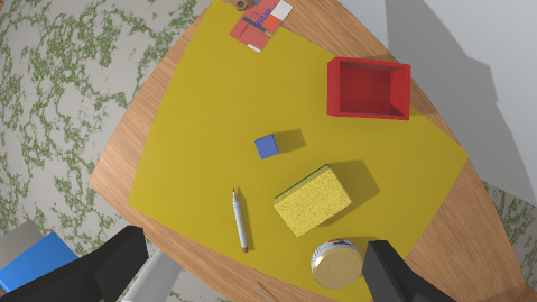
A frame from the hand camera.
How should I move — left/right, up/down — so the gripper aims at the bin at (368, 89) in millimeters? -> right 134mm / up 78mm
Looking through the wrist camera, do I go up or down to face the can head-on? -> down
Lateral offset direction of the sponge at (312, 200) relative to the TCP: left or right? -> right
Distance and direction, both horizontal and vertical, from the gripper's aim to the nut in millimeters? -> left 48mm / up 206mm
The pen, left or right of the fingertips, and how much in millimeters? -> left 56mm
